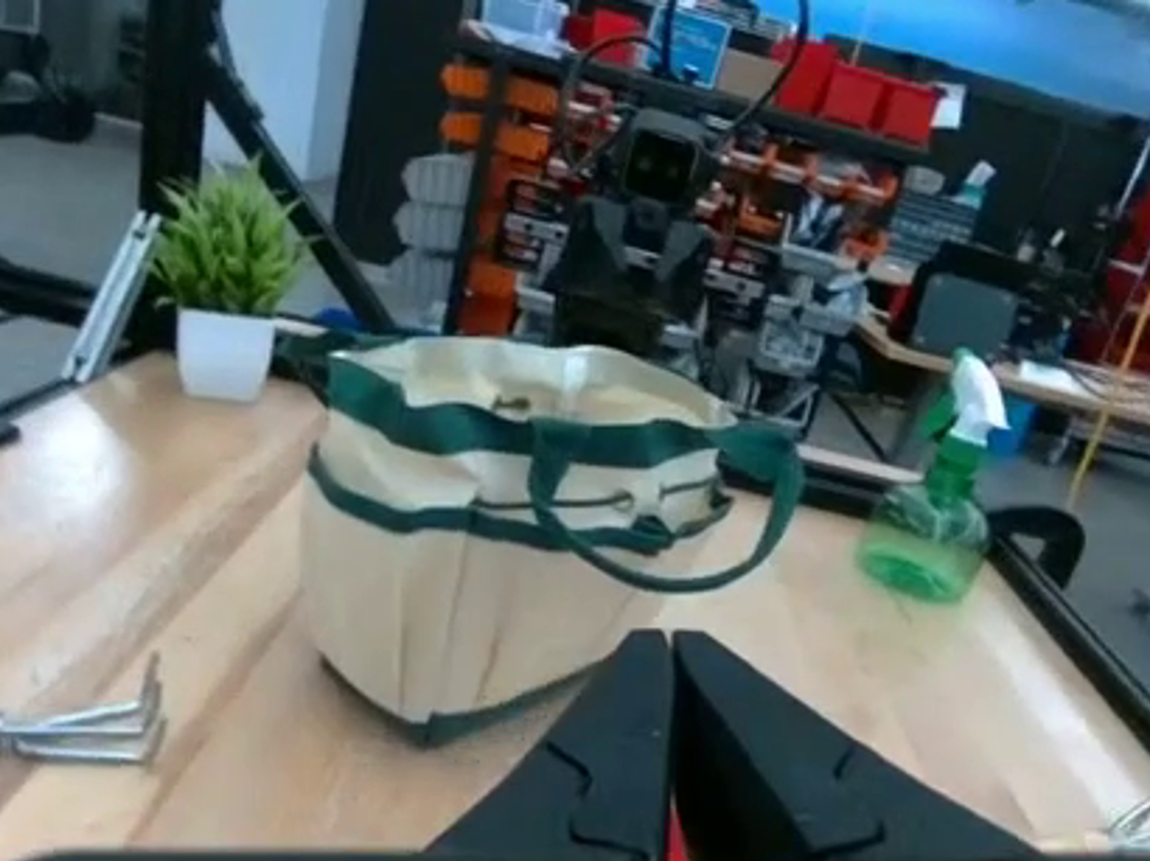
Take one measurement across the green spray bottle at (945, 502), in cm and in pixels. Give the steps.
Physical span ≈ 15.4 cm
Edge pixels: (902, 590), (1000, 394)
Apparent span = √((1000 - 902)² + (590 - 394)²) = 219 px
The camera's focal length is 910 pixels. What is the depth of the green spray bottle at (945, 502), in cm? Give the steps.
Distance from the camera = focal length × physical span / apparent span = 910 × 15.4 / 219 = 64.0 cm
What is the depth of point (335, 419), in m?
0.36
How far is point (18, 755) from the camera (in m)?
0.33
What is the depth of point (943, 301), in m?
2.20
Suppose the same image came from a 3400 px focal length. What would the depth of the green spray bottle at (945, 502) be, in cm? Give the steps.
Distance from the camera = focal length × physical span / apparent span = 3400 × 15.4 / 219 = 239.1 cm
